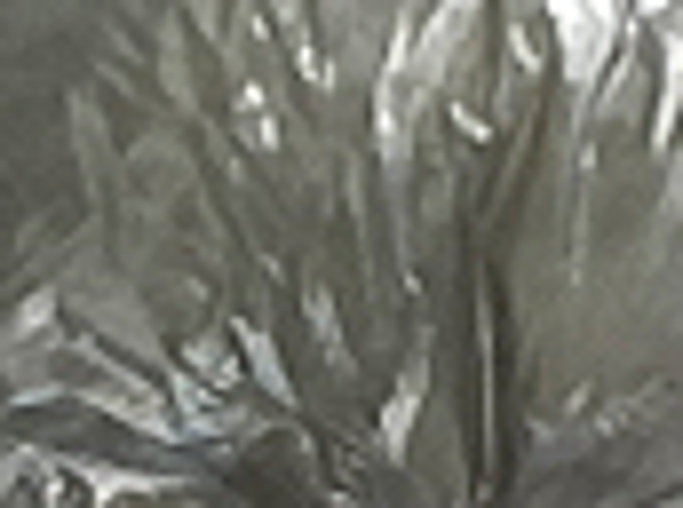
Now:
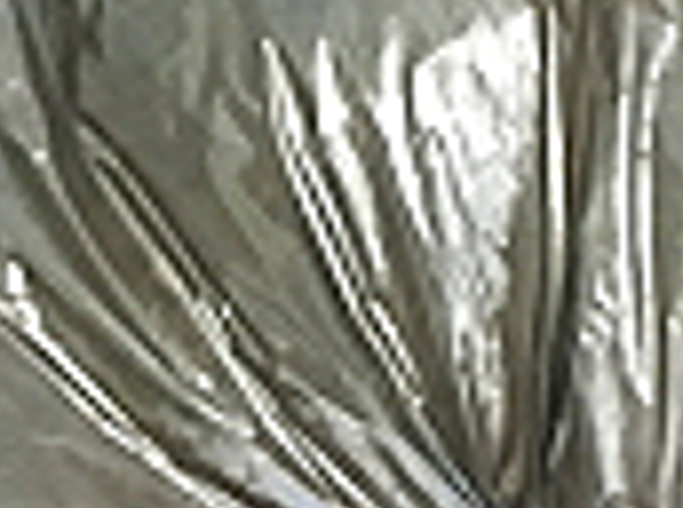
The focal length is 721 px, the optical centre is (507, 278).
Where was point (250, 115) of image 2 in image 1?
out of view
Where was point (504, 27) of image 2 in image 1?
out of view
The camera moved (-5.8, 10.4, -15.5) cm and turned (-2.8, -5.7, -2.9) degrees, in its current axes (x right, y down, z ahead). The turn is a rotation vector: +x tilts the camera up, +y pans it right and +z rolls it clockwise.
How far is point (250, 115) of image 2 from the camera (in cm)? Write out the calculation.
In image 1: out of view, so can't triangulate
Estimated depth: about 13.1 cm
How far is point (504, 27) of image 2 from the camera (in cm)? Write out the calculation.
In image 1: out of view, so can't triangulate
Estimated depth: about 12.7 cm
